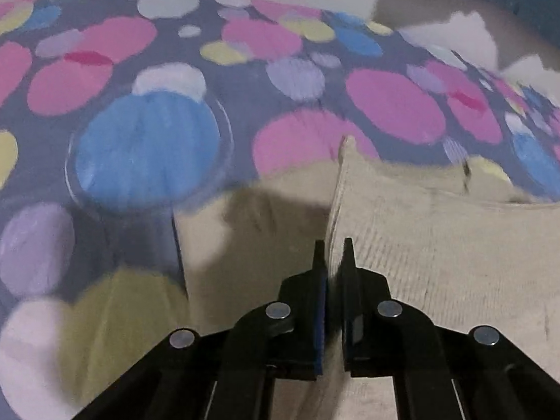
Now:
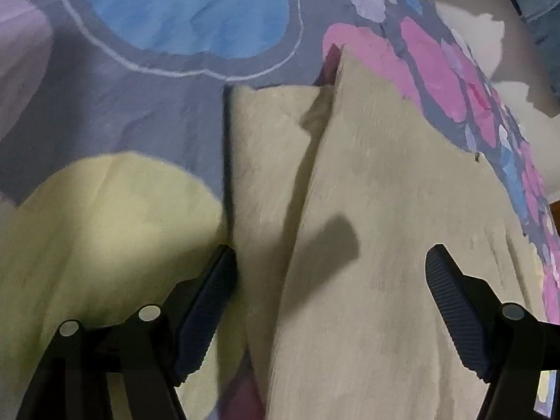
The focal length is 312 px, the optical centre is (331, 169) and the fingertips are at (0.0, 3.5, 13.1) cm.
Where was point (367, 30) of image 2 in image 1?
[302, 111]
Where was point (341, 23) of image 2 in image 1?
[272, 120]
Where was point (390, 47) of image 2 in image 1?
[328, 115]
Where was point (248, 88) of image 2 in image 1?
[187, 213]
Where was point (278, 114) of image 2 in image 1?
[211, 222]
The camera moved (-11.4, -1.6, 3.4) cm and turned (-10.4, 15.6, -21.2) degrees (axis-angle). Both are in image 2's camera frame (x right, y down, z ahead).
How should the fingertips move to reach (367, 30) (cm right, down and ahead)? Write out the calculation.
Match in image 1: (302, 111)
Lens distortion: small
With the camera's turn undone = (302, 111) rotated by (10.4, -15.6, 21.2) degrees = (247, 21)
Disparity in x = 247 - 367 = -120 px
Pixels from centre = 247 - 331 = -84 px
Depth = (focal length * move right - pixels from centre * move ahead) / disparity = (312 * (-11.4) - (-84) * 3.4) / (-120) = (-3556.8 - (-285.6)) / (-120) = -3271.2 / (-120) = 27.3 cm
Right of the camera ~ 3.4 cm
Down from the camera ~ -13.1 cm
From the fingertips = (right, down, depth) - fingertips = (3.4, -13.1, 27.3) - (0.0, 3.5, 13.1) = (3.4, -16.6, 14.2) cm
Between the fingers? no
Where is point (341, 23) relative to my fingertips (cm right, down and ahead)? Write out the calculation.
Match in image 1: (272, 120)
Lens distortion: significant, but it mostly cancels in the depth
With the camera's turn undone = (272, 120) rotated by (10.4, -15.6, 21.2) degrees = (210, 15)
Disparity in x = 210 - 341 = -131 px
Pixels from centre = 210 - 331 = -121 px
Depth = (focal length * move right - pixels from centre * move ahead) / disparity = (312 * (-11.4) - (-121) * 3.4) / (-131) = (-3556.8 - (-411.4)) / (-131) = -3145.4 / (-131) = 24.0 cm
Right of the camera ~ 0.8 cm
Down from the camera ~ -12.2 cm
From the fingertips = (right, down, depth) - fingertips = (0.8, -12.2, 24.0) - (0.0, 3.5, 13.1) = (0.8, -15.7, 10.9) cm
Between the fingers? no
